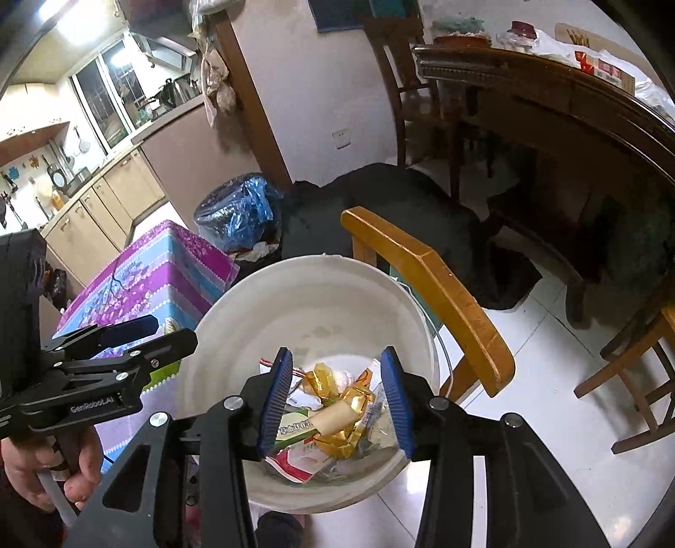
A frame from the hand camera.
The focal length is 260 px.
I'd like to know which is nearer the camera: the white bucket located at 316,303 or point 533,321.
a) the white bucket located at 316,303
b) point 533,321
a
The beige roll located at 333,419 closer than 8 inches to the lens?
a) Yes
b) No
b
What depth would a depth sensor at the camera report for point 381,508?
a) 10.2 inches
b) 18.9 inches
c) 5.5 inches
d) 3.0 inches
b
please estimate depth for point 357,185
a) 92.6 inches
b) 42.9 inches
b
